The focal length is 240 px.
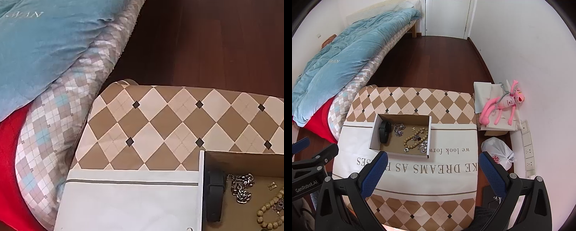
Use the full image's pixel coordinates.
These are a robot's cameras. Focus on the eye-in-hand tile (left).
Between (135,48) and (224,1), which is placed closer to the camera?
(135,48)

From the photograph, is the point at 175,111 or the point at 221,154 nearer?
the point at 221,154

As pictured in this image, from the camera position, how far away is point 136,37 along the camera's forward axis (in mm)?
1438

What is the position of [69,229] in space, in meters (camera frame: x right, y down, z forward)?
(-0.125, 0.177, 0.355)

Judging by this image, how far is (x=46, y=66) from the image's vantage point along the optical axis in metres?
0.476

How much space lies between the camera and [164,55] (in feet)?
4.237

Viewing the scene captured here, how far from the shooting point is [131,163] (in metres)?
0.408

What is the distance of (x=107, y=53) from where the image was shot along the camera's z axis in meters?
0.635

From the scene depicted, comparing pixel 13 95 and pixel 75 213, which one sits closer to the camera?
pixel 75 213

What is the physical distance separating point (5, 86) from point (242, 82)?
1012mm

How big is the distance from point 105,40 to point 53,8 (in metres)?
0.192

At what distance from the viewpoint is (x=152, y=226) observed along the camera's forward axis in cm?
33.6

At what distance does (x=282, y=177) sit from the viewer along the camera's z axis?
0.342 metres

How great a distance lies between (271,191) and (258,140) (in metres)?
0.099

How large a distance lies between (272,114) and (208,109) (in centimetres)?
12.7

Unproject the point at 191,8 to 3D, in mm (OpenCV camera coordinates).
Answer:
(315, -777, 1598)

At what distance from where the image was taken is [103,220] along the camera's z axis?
0.355m
